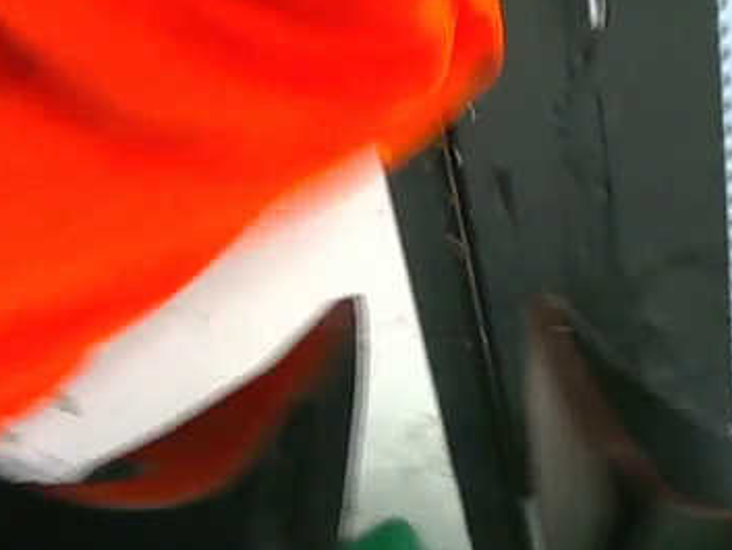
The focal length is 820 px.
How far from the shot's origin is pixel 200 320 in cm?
32.2

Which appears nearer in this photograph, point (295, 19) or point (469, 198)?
point (295, 19)

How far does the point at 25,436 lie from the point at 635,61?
0.906ft

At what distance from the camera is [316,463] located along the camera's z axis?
0.341 ft

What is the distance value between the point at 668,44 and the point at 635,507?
28.0 centimetres

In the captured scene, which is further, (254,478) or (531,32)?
(531,32)

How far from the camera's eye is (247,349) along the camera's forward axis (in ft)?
1.089

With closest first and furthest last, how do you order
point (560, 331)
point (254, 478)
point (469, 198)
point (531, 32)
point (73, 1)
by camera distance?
point (254, 478) < point (560, 331) < point (73, 1) < point (531, 32) < point (469, 198)

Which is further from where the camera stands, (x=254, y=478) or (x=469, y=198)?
(x=469, y=198)

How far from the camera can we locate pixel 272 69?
23.0 centimetres

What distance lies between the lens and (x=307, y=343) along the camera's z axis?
12.1 cm

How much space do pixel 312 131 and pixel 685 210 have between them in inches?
7.19

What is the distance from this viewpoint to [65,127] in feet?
0.742

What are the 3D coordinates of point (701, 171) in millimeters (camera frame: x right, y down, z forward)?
(143, -44, 331)

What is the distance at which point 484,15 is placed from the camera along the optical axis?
0.813ft

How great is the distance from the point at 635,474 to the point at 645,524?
1.1cm

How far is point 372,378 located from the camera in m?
0.349

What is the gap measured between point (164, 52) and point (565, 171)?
16.8 centimetres

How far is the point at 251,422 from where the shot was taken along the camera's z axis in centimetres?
9.1

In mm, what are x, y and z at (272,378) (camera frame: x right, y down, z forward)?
(-12, 13, 106)

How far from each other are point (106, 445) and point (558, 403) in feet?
0.885

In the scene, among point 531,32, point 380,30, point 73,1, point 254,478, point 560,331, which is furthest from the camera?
point 531,32

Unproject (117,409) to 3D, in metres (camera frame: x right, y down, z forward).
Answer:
(-0.096, 0.052, 0.332)
